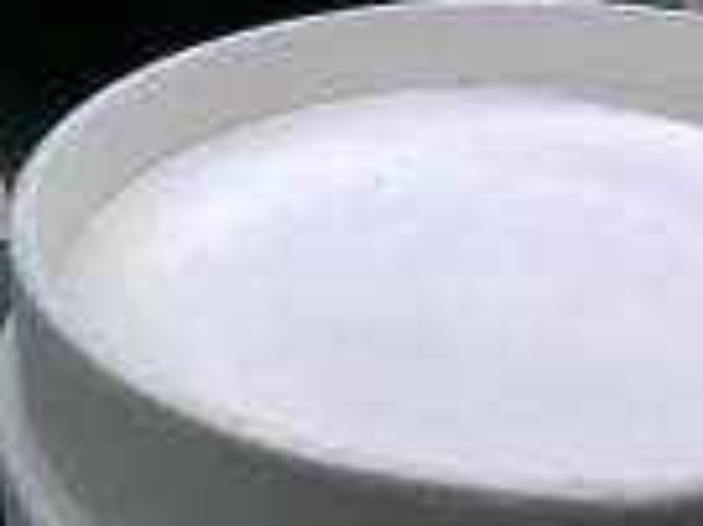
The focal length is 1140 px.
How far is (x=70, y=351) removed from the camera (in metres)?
0.057

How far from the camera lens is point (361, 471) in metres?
0.048

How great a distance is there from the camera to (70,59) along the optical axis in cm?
120.3

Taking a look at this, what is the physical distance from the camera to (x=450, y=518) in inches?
1.89

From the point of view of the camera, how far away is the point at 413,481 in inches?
1.88
